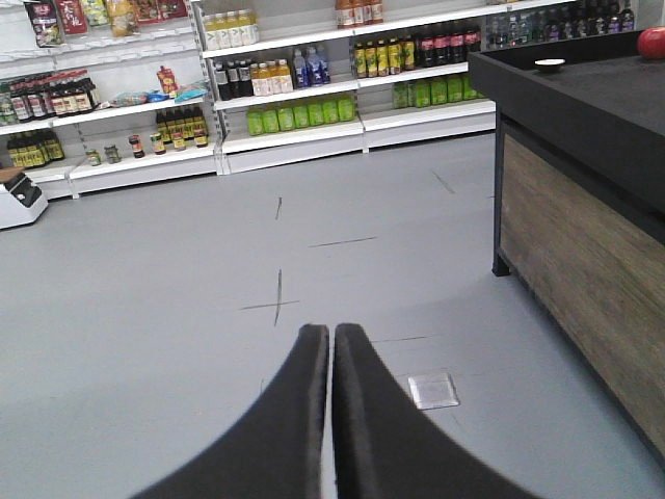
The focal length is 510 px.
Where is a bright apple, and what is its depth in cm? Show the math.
Location: (652, 38)
Opposite edges: (651, 28), (651, 58)
Span in the image = 58 - 28 = 30 px
Actual span: about 8.2 cm
Distance = focal length * actual span / span in the image = 510 * 8.2 / 30 = 139.4 cm
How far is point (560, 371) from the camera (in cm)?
139.1
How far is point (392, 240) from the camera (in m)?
2.183
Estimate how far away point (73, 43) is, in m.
3.267
